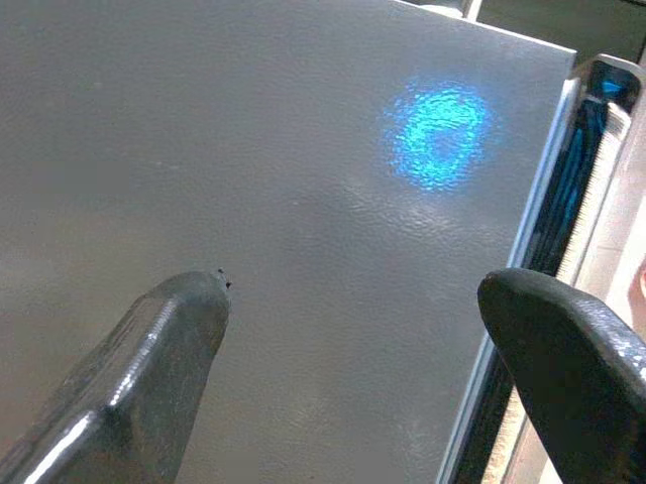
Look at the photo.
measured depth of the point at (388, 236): 232 mm
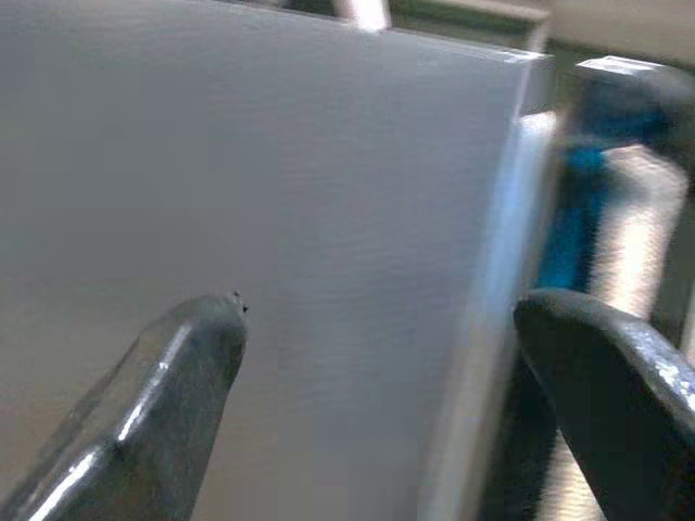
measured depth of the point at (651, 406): 61 mm
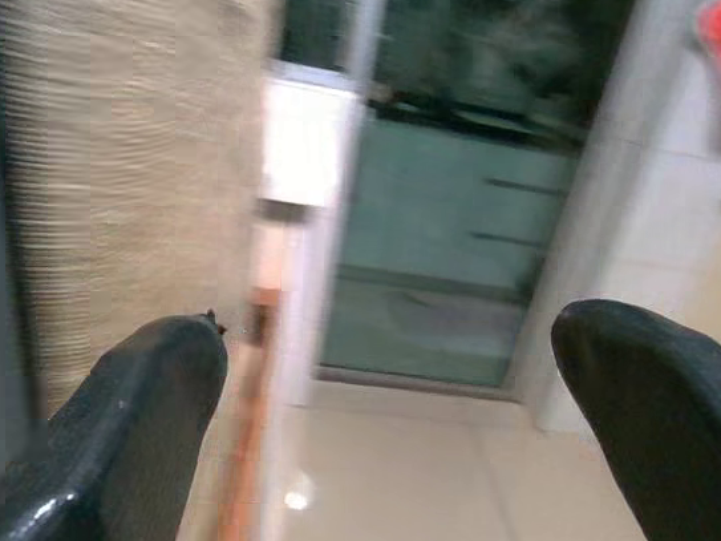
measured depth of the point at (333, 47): 978 mm
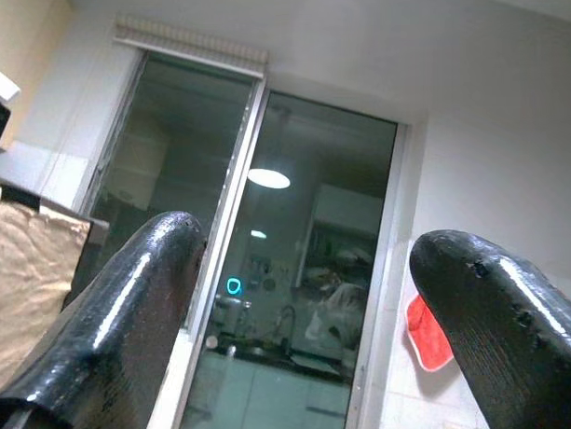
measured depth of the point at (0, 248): 389 mm
